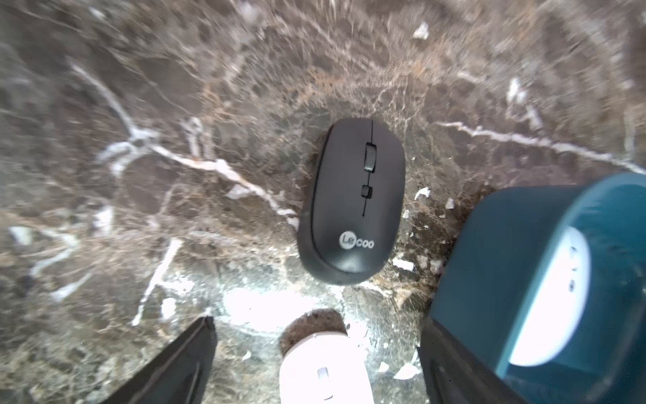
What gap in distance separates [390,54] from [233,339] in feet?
0.664

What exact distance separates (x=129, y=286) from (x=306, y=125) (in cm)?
13.8

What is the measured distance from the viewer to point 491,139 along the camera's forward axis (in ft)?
0.554

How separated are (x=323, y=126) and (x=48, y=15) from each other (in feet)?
0.487

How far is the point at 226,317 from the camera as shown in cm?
14.5

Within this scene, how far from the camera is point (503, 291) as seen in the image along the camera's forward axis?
0.117 meters

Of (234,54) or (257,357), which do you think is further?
(257,357)

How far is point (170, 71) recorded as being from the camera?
0.125m

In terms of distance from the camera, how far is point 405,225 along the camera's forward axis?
163 mm

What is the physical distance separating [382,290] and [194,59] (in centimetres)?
18.2

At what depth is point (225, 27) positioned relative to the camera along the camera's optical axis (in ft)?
0.421

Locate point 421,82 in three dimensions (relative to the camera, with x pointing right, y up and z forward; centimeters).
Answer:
(7.2, 7.6, 15.4)

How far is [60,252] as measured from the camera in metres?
0.124

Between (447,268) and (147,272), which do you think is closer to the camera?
(147,272)

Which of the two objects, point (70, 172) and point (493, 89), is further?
point (493, 89)

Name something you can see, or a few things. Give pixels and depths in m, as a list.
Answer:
- black mouse (350,202): 0.123 m
- marble table (140,105): 0.124 m

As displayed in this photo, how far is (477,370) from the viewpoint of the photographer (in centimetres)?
6.7

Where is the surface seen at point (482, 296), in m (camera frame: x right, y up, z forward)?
(0.094, -0.050, 0.127)
